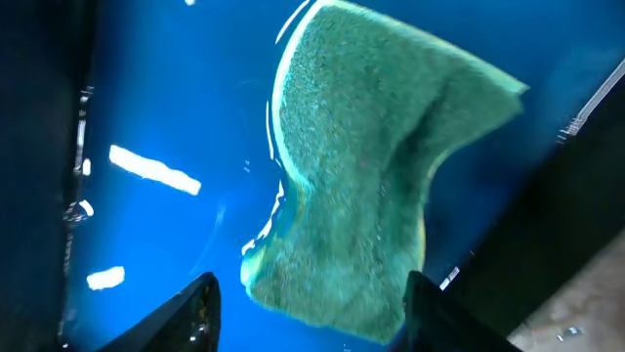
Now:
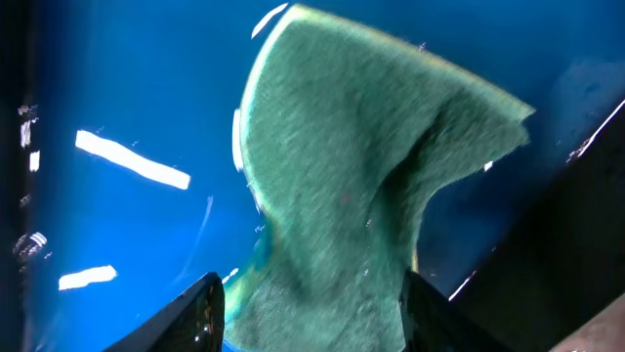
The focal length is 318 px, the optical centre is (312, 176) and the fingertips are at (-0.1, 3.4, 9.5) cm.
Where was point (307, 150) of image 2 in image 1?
[332, 116]
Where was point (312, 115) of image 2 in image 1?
[338, 85]
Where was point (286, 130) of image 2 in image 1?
[315, 98]
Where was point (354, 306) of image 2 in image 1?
[367, 268]
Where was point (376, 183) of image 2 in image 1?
[390, 148]
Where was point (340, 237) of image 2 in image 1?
[358, 197]
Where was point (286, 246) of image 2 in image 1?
[309, 209]
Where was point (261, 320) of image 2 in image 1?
[284, 280]
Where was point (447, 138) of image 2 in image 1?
[452, 107]
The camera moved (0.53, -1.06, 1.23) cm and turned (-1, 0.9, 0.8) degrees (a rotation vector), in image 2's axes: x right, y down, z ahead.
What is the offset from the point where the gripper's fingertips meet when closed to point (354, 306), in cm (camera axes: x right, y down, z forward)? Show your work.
Match in image 1: (367, 268)
Lens distortion: small
Corrected for the turn = (367, 268) rotated by (1, -0.9, -0.8) degrees = (363, 261)
Disparity in y = 261 - 306 = -45 px
Pixels from centre = 261 - 176 = 85 px
Depth = (focal length * move down - pixels from centre * move ahead) / disparity = (318 * (-1.06) - 85 * 1.23) / (-45) = (-337.08 - 104.55) / (-45) = -441.63 / (-45) = 9.8 cm
Right of the camera = (x - centre x) * depth / focal length = (354 - 312) * 9.8 / 318 = 1.3 cm
Down from the camera = (y - centre y) * depth / focal length = (306 - 176) * 9.8 / 318 = 4.0 cm
Offset = (right, down, depth) - fingertips = (1.3, 4.0, 9.8) - (-0.1, 3.4, 9.5) = (1.4, 0.6, 0.3) cm
Between the fingers? yes
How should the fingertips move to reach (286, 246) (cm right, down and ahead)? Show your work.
Match in image 1: (309, 209)
Lens distortion: small
Corrected for the turn = (309, 209) rotated by (1, -0.9, -0.8) degrees = (304, 203)
Disparity in y = 203 - 246 = -43 px
Pixels from centre = 203 - 176 = 27 px
Depth = (focal length * move down - pixels from centre * move ahead) / disparity = (318 * (-1.06) - 27 * 1.23) / (-43) = (-337.08 - 33.21) / (-43) = -370.29 / (-43) = 8.6 cm
Right of the camera = (x - centre x) * depth / focal length = (286 - 312) * 8.6 / 318 = -0.7 cm
Down from the camera = (y - centre y) * depth / focal length = (246 - 176) * 8.6 / 318 = 1.9 cm
Offset = (right, down, depth) - fingertips = (-0.7, 1.9, 8.6) - (-0.1, 3.4, 9.5) = (-0.6, -1.5, -0.9) cm
Between the fingers? maybe
